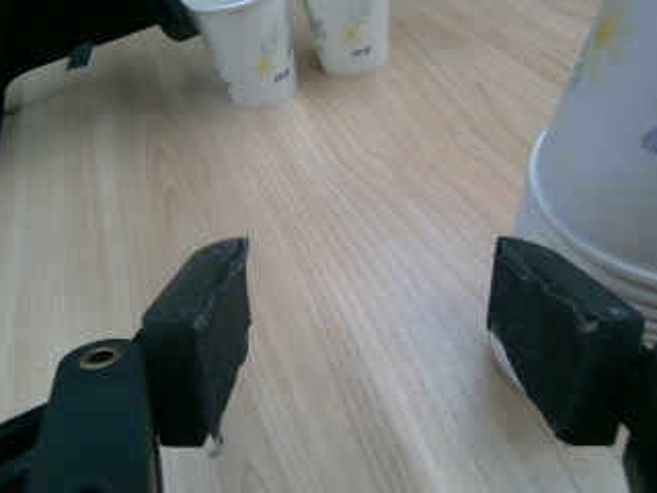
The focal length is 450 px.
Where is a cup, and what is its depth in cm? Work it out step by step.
Position in the image: (348, 23)
Opposite edges: (317, 38), (387, 38)
Apparent size = 387 - 317 = 70 px
Actual size ≈ 5.1 cm
Depth = focal length × actual size / apparent size = 450 × 5.1 / 70 = 32.8 cm
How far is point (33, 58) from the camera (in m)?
0.450
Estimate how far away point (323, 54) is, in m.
0.337
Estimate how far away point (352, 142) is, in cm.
29.5
